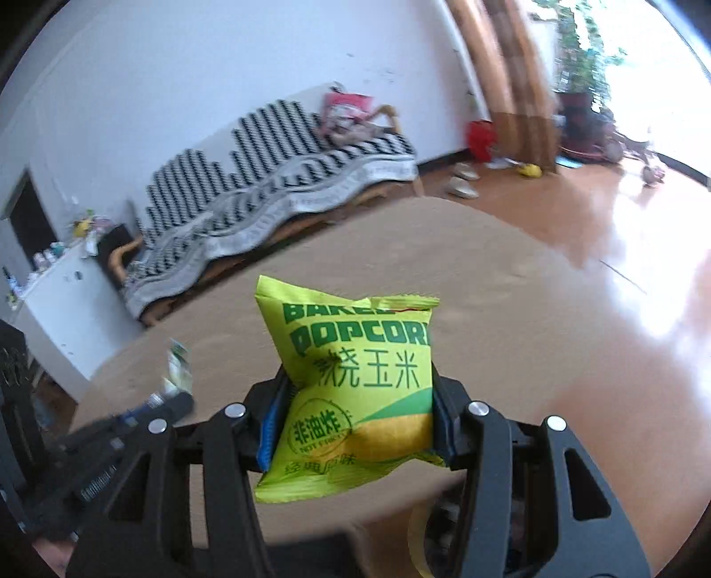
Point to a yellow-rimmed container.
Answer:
(418, 534)

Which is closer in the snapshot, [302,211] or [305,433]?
[305,433]

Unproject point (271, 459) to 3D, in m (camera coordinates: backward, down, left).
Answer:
(-0.068, 0.051, 0.026)

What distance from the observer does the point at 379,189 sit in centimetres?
120.6

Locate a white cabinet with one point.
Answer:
[67, 311]

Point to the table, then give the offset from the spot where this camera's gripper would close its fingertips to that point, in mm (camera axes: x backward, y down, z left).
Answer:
(511,356), offset (-104, 27, -150)

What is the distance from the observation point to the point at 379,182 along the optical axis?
3.879 feet

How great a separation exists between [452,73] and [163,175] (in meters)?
2.283

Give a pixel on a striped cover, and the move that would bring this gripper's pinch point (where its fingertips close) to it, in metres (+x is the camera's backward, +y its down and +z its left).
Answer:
(276, 191), offset (-0.965, -0.470, 0.354)

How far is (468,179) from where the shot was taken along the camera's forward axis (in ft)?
5.517

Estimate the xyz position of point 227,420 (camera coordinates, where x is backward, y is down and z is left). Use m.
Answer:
(-0.068, 0.038, 0.039)

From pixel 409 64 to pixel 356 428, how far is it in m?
2.284

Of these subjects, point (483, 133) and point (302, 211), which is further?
point (483, 133)

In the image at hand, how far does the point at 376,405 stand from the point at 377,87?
2090 millimetres

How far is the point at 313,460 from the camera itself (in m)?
0.072

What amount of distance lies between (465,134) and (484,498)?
8.132ft

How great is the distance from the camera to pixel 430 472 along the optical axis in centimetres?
18.0

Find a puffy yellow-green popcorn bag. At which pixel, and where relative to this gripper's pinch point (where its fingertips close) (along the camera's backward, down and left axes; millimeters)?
(369,356), offset (45, -16, -3)

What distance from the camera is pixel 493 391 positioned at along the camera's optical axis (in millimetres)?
215

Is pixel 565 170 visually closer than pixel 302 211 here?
No

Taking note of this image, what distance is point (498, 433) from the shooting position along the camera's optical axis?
0.205ft

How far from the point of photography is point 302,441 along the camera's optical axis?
0.074m
